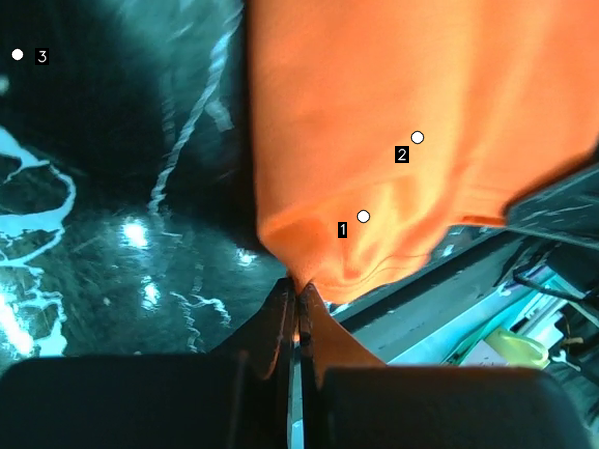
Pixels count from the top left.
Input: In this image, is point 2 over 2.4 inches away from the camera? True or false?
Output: True
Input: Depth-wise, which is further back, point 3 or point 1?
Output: Point 1
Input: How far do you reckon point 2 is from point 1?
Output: About 1.3 inches
